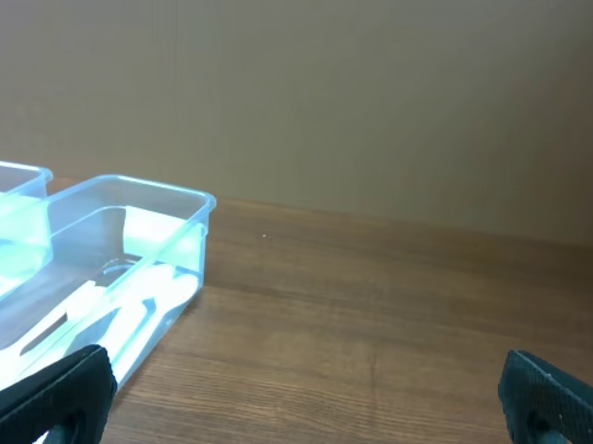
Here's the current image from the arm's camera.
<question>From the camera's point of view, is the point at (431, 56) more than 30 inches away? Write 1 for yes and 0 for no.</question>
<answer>0</answer>
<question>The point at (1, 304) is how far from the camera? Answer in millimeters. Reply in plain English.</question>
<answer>From the viewpoint of this photo, the point at (1, 304) is 368 millimeters away.</answer>
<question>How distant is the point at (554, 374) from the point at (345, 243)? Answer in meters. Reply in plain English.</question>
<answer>The actual distance between the point at (345, 243) and the point at (554, 374) is close to 0.471 meters.</answer>
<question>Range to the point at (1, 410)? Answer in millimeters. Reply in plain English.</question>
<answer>From the viewpoint of this photo, the point at (1, 410) is 64 millimeters away.</answer>
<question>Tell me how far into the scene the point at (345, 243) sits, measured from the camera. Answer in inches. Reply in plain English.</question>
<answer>The depth of the point at (345, 243) is 21.5 inches.</answer>
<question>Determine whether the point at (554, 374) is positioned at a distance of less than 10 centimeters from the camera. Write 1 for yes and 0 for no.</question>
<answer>1</answer>
